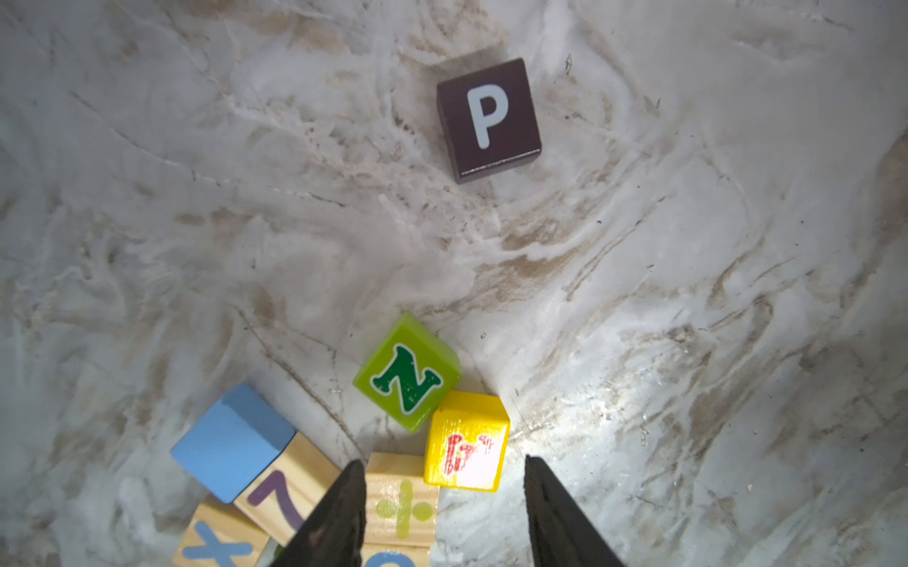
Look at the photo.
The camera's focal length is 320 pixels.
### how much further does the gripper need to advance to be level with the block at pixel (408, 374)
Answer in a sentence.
The remaining forward travel before the fingers are even with the block at pixel (408, 374) is 0.027 metres.

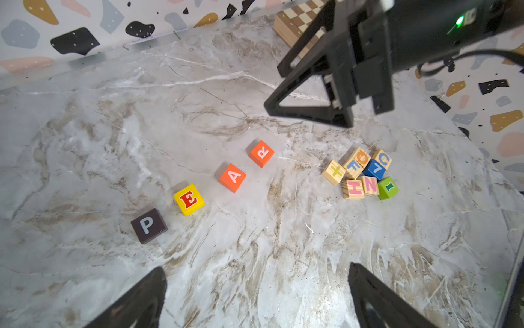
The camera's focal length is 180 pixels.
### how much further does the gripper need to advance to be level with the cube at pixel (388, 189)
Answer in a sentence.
The remaining forward travel before the fingers are even with the cube at pixel (388, 189) is 0.210 metres.

